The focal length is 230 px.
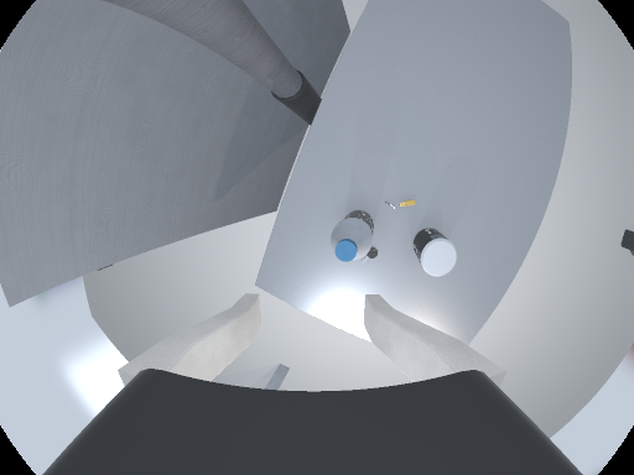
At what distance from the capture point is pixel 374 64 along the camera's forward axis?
0.414 metres

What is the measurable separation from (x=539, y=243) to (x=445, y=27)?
145.0 centimetres

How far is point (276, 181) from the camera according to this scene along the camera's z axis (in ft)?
4.041

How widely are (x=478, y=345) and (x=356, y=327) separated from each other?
55.51 inches

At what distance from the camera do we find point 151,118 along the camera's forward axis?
1.249ft

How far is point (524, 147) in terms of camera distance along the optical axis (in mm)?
358

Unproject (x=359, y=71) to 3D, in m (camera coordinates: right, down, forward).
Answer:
(0.099, -0.385, 0.427)

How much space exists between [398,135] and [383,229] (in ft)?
0.700

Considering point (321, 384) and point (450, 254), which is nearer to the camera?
point (450, 254)

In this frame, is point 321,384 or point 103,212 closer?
point 103,212

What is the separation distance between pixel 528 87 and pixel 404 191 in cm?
47.0

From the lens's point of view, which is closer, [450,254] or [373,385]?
[450,254]

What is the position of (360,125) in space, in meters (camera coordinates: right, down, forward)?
(0.097, -0.248, 0.459)

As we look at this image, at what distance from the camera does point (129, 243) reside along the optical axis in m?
0.470

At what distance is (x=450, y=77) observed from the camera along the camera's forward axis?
1.225 ft

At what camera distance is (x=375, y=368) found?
1518 millimetres

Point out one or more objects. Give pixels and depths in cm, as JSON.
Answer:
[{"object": "bottle", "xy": [353, 233], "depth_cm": 33.7}, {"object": "key", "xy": [370, 255], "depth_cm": 51.7}, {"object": "can", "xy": [435, 251], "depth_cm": 37.5}]

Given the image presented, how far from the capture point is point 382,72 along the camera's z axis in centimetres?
41.5
